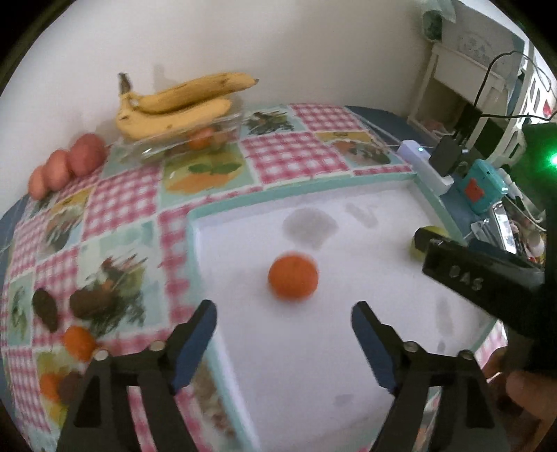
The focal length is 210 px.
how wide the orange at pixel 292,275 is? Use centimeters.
3.7 cm

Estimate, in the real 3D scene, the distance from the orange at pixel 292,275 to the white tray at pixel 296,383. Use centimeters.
8.6 cm

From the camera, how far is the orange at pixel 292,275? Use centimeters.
15.1 cm

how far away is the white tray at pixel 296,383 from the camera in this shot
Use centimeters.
13.9 cm

